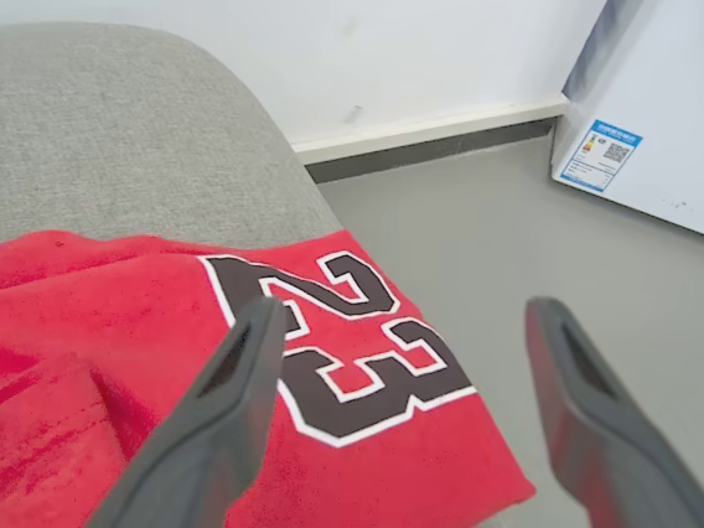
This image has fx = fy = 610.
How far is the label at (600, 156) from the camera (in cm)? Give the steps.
Real span ≈ 10.1 cm
Edge pixels: (582, 186), (618, 128)
Apparent span = √((618 − 582)² + (186 − 128)²) = 68 px
Depth = focal length × real span / apparent span = 610 × 10.1 / 68 = 90.6 cm
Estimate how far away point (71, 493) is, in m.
0.165
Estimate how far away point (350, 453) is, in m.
0.205
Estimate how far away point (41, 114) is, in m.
0.304
